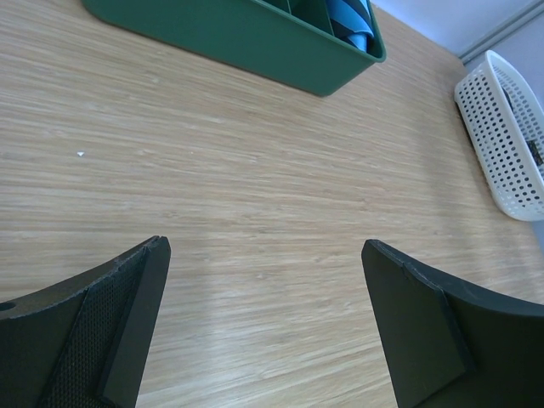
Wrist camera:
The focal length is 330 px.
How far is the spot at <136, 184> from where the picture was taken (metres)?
about 0.24 metres
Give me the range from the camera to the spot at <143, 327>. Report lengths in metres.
about 0.12 metres
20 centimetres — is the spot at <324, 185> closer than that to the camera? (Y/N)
N
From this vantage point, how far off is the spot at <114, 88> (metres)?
about 0.26 metres
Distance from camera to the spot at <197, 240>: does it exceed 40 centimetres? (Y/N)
N
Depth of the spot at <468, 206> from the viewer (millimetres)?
about 551 millimetres
